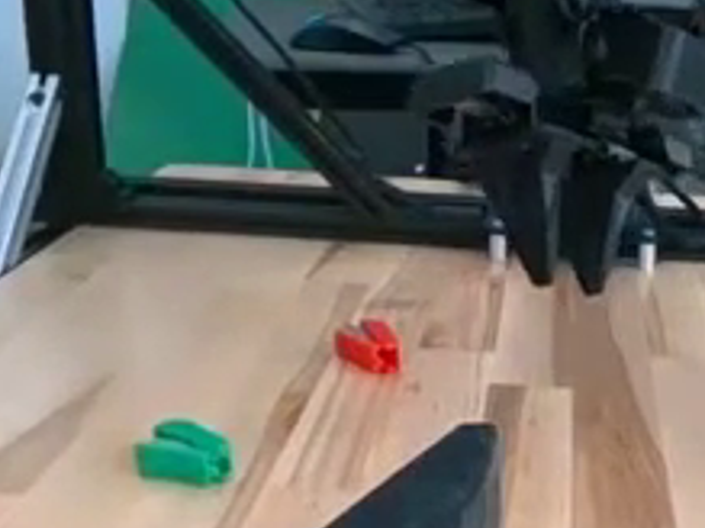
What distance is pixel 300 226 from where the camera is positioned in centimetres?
78.4

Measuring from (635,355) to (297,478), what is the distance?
0.217 metres

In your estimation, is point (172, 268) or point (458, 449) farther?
point (172, 268)

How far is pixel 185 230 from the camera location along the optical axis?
0.799 m

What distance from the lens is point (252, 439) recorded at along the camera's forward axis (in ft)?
1.646

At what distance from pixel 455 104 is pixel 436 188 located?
42.4 centimetres

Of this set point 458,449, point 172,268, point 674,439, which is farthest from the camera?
point 172,268

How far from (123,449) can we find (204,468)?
5.2 cm

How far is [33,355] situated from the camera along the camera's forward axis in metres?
0.593

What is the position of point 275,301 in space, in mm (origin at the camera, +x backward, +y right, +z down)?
(-664, -43, 23)

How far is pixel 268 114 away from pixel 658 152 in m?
0.307

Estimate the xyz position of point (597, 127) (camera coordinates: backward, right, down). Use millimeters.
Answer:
(-523, 125, -70)

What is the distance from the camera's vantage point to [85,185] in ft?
2.616

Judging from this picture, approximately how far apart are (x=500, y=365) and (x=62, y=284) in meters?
0.285

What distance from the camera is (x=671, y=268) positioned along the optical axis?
710 millimetres

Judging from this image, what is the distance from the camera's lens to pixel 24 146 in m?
0.750

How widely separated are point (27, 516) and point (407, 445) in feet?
0.519

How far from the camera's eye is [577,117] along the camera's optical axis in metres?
0.515

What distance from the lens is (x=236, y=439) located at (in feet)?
1.648

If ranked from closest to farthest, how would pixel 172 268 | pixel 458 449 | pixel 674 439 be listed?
pixel 458 449 → pixel 674 439 → pixel 172 268

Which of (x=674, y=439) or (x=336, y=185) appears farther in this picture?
(x=336, y=185)

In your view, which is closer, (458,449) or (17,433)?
(458,449)

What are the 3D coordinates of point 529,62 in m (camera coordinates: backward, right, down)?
(-0.516, 0.089, -0.100)
